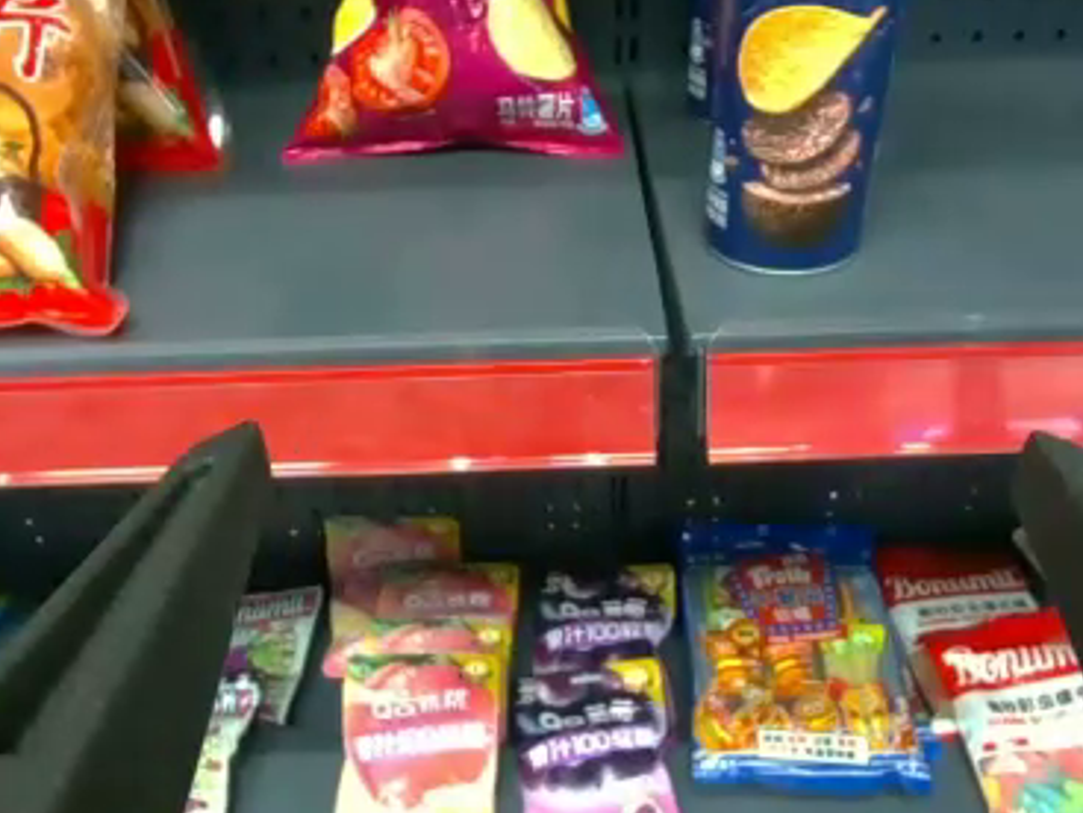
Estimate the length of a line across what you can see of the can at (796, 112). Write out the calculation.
Physical size: about 6.5 cm
Edge pixels: (709, 106), (882, 119)
Size in pixels = sqrt((882 - 709)^2 + (119 - 106)^2) = 173 px
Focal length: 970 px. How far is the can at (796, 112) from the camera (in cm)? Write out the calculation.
Distance from the camera = focal length * physical size / size in pixels = 970 * 6.5 / 173 = 36.4 cm
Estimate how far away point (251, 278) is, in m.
0.392
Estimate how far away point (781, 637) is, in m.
0.722
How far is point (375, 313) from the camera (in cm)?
36.6
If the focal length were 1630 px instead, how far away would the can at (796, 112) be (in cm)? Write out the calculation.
Distance from the camera = focal length * physical size / size in pixels = 1630 * 6.5 / 173 = 61.2 cm
